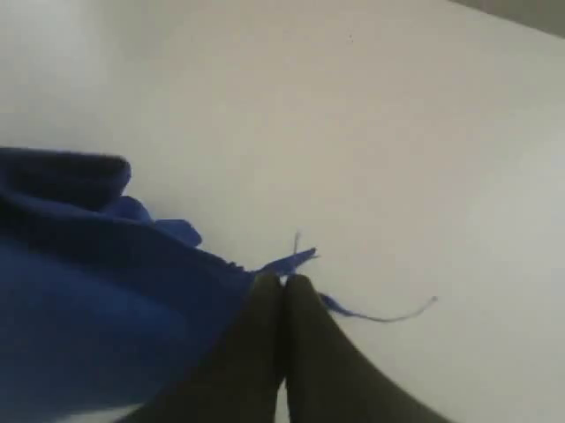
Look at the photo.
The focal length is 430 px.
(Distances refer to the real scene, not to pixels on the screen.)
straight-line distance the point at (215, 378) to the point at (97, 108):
39.4 centimetres.
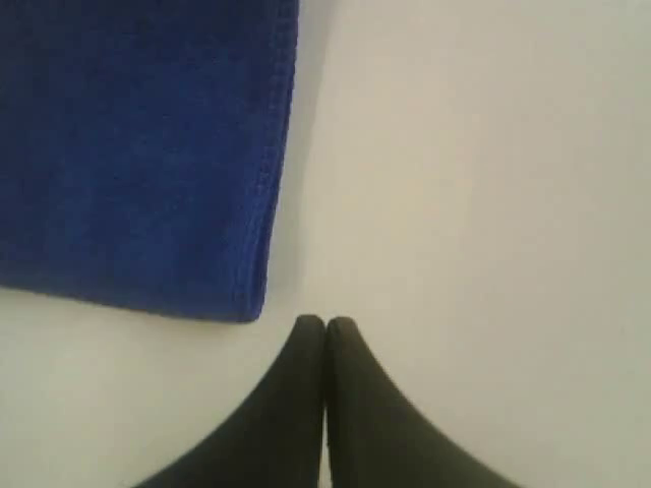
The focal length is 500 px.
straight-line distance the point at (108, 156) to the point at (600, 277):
19.4 centimetres.
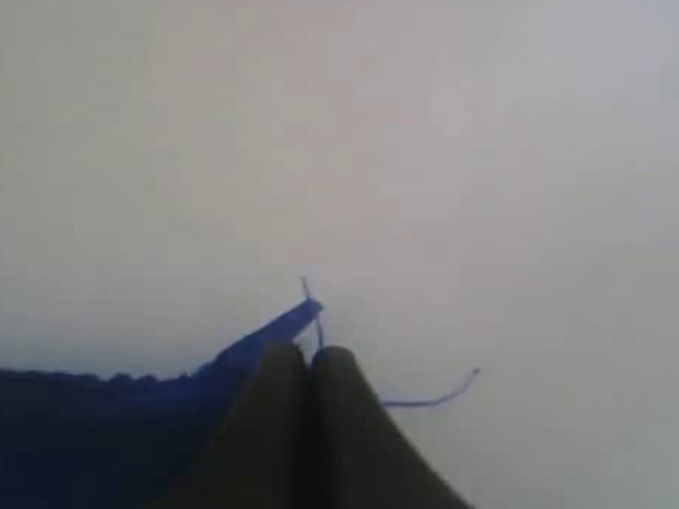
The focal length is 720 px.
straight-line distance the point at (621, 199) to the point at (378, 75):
5.9 centimetres.
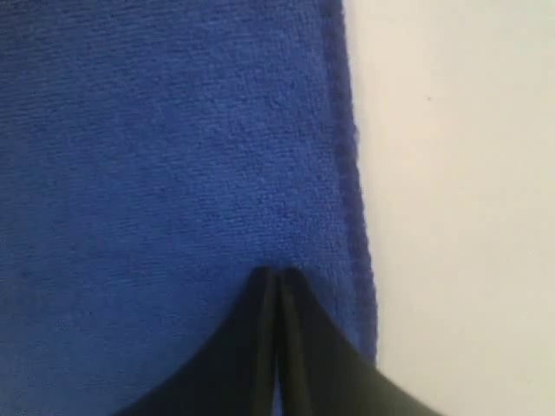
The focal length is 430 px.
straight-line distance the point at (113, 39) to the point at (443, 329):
11.4 centimetres.
